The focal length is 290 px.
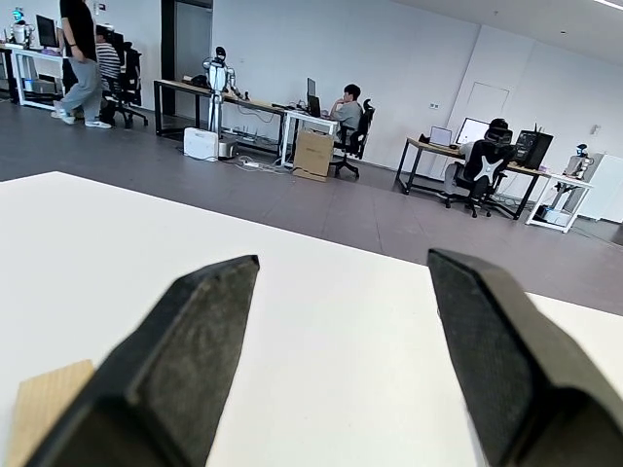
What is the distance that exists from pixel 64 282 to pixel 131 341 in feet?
1.091

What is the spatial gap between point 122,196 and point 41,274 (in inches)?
9.68

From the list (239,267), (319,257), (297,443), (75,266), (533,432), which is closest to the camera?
(533,432)

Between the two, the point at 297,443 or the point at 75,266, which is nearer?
the point at 297,443

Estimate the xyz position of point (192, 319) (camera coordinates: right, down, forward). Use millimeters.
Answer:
(-29, 15, 63)

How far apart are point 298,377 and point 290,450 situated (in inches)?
2.36

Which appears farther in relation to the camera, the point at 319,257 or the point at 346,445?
the point at 319,257

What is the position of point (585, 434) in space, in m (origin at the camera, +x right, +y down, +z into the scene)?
(0.040, 0.029, 0.046)

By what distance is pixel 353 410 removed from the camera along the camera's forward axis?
0.243 m

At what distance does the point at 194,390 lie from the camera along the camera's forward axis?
0.203 feet

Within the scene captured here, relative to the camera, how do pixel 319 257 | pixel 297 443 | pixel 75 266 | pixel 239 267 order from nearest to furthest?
pixel 239 267 < pixel 297 443 < pixel 75 266 < pixel 319 257

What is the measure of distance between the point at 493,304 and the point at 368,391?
0.756ft

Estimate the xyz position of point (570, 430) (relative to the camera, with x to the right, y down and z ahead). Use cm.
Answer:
(3.9, 3.0, 4.7)

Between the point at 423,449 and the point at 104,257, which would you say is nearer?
the point at 423,449

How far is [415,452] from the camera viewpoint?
222mm

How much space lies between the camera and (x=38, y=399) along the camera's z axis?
0.180 metres

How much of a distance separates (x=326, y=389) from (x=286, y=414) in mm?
42

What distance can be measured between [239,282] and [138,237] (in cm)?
39.3

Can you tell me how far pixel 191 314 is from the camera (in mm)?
63

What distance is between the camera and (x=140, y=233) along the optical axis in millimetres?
409

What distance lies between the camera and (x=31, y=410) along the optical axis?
17.3 cm

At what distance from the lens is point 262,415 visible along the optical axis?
22.0cm

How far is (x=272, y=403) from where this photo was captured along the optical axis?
0.231 meters
